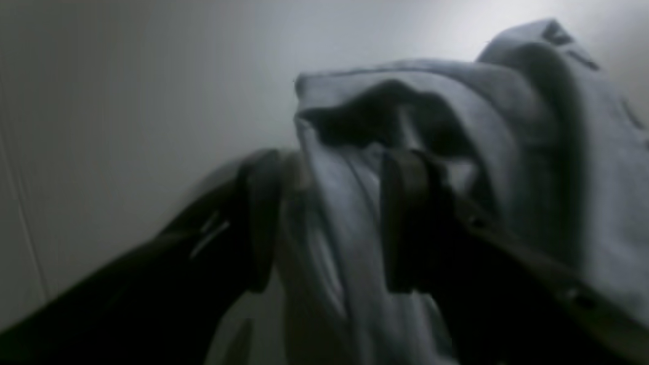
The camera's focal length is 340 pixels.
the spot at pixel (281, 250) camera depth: 162 mm
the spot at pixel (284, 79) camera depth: 207 mm
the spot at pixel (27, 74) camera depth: 187 mm
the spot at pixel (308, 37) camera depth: 218 mm
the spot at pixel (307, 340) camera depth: 164 mm
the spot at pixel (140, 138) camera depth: 184 mm
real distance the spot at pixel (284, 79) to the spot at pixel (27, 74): 137 mm
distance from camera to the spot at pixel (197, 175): 182 mm
